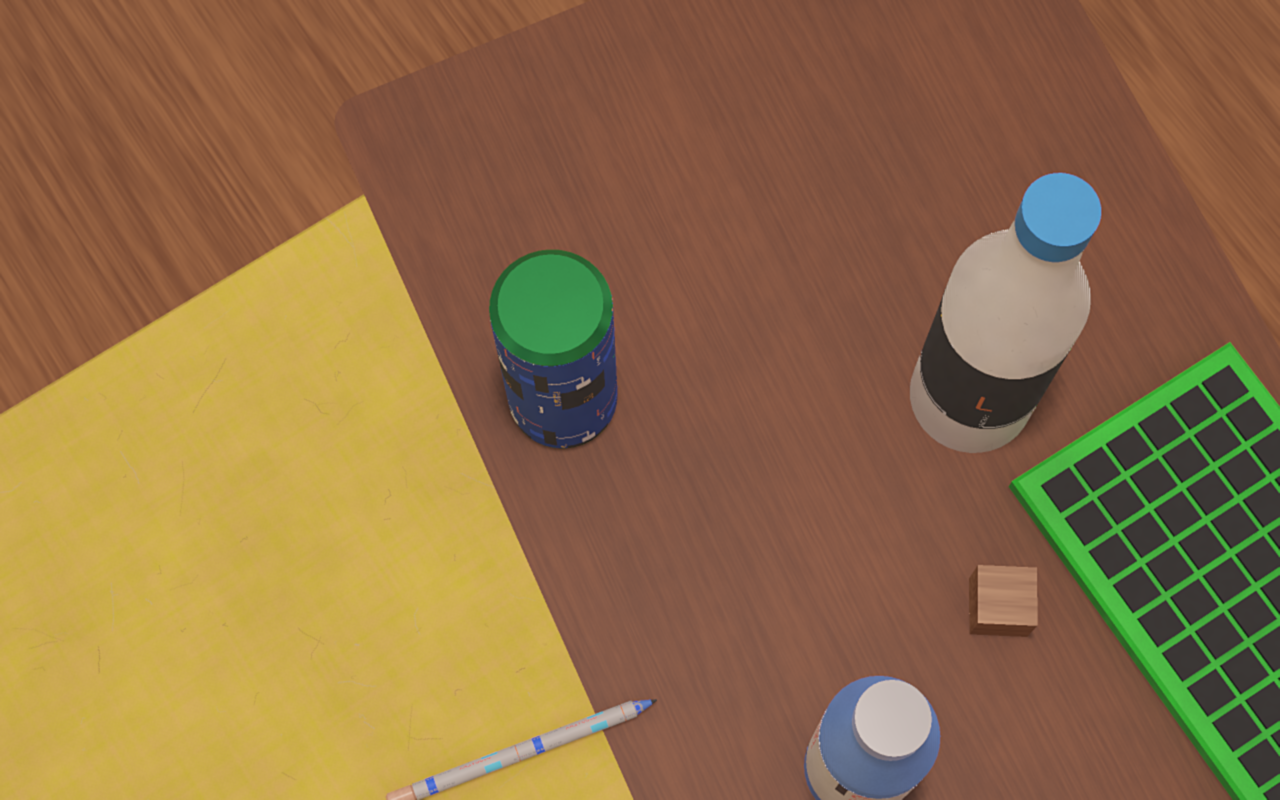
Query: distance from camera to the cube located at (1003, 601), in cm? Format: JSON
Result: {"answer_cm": 94.2}
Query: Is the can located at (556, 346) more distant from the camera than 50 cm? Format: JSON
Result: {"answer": true}
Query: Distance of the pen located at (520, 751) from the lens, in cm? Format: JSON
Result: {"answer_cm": 94.2}
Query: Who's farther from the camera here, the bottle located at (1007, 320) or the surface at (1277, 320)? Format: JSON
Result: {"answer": "surface at (1277, 320)"}
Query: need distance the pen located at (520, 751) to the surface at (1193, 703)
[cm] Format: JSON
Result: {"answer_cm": 31.0}
